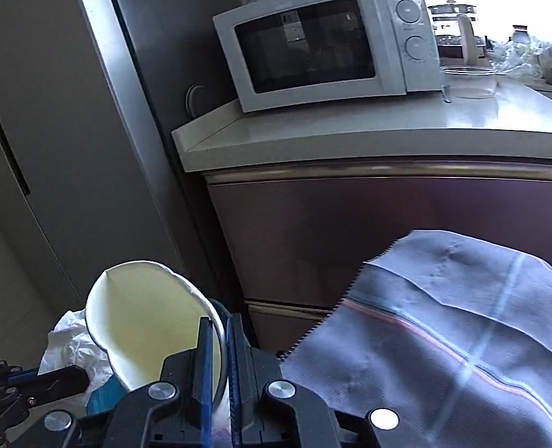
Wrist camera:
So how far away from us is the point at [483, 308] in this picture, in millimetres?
Approximately 236 millimetres
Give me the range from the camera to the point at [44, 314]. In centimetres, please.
Approximately 114.4 centimetres
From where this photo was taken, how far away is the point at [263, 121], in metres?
Approximately 0.676 metres
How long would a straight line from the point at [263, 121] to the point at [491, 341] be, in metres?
Approximately 0.588 metres
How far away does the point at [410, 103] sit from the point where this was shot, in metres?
Approximately 0.576 metres
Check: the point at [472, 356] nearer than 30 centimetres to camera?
Yes
